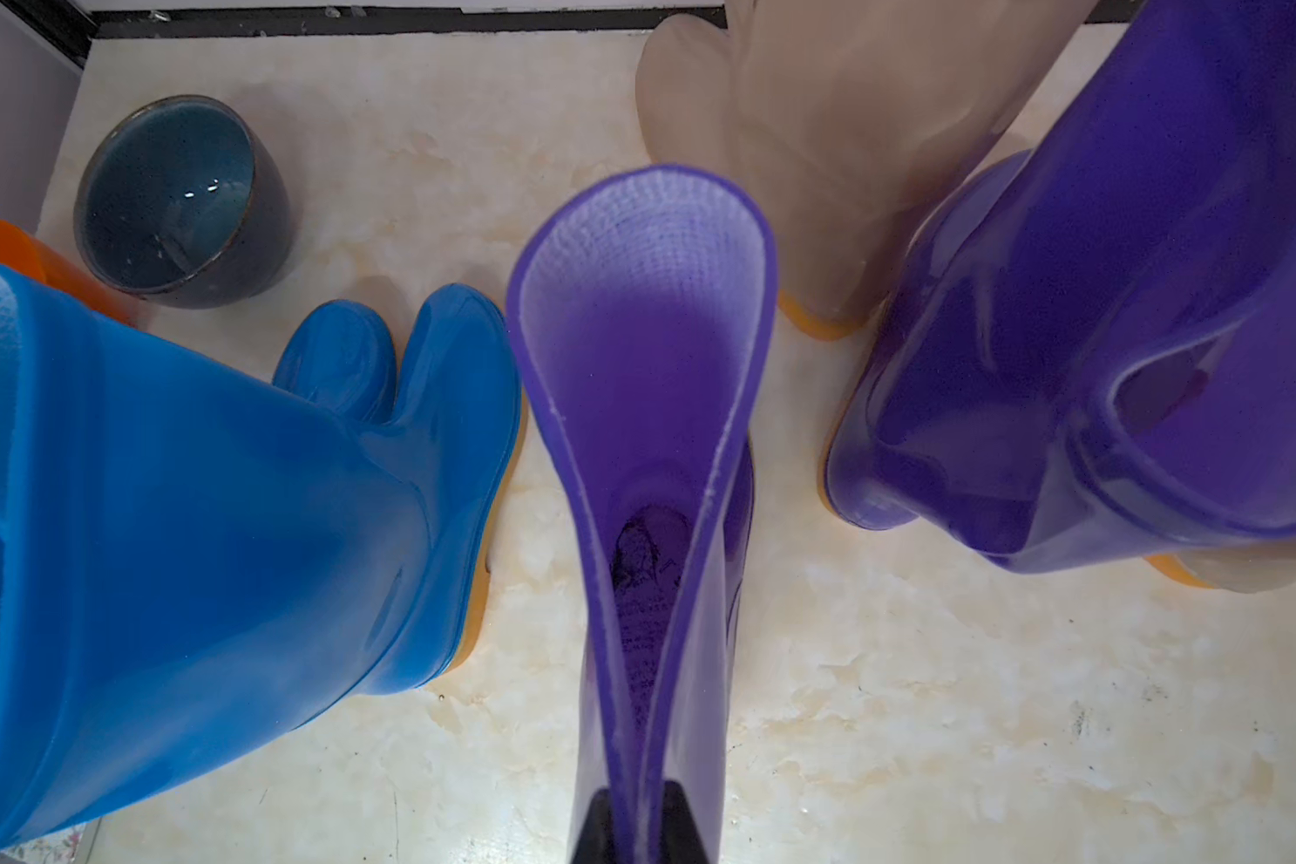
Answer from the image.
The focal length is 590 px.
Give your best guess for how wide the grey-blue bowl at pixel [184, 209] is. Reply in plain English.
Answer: The grey-blue bowl at pixel [184, 209]: about 5.8in.
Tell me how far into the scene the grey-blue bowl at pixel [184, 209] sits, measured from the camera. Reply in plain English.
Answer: Looks like 17.7in.
